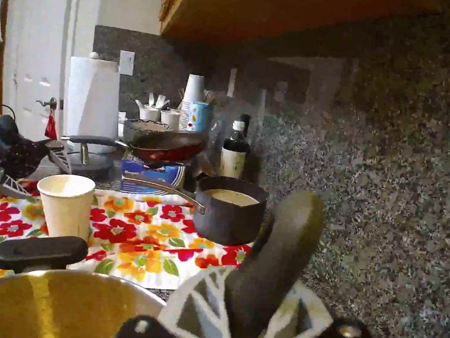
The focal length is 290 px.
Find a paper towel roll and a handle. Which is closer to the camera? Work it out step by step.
Paper towel roll: pixel (93, 78), depth ≈ 79.0 cm
Handle: pixel (156, 184), depth ≈ 55.1 cm
Comparison: 55.1 < 79.0
Closer to the camera: handle
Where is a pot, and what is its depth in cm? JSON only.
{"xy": [229, 224], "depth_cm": 53.7}
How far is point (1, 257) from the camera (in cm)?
21.3
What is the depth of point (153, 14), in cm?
131.5
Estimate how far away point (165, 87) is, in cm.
144.7
